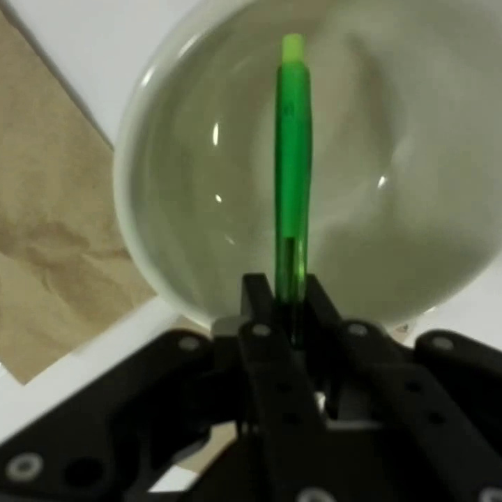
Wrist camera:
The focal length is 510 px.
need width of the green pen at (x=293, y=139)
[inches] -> 0.4 in
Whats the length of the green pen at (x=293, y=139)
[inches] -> 3.2 in
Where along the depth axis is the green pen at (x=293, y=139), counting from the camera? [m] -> 0.149 m
